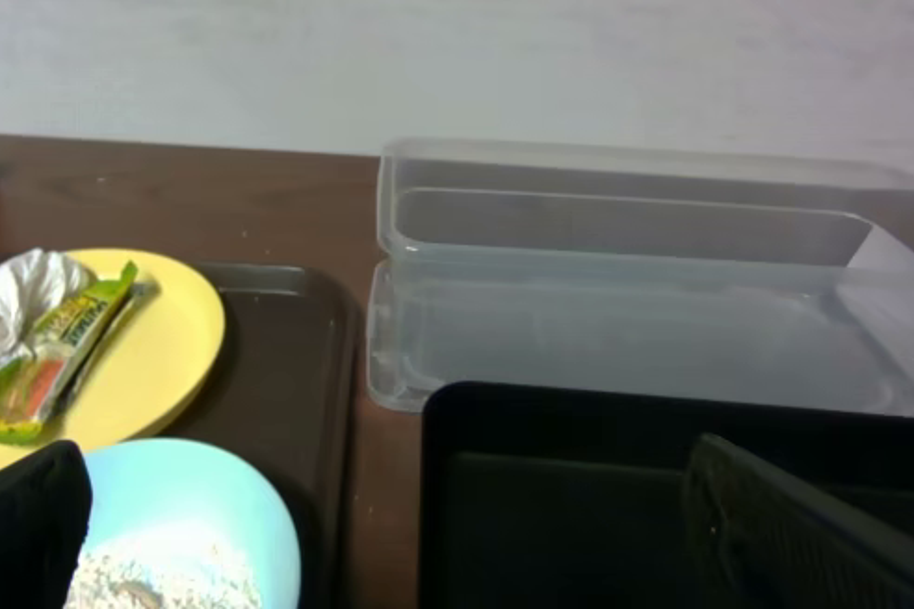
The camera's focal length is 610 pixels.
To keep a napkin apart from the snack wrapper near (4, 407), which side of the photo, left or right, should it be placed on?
Right.
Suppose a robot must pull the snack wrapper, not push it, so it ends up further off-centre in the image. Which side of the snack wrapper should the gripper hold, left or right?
Left.
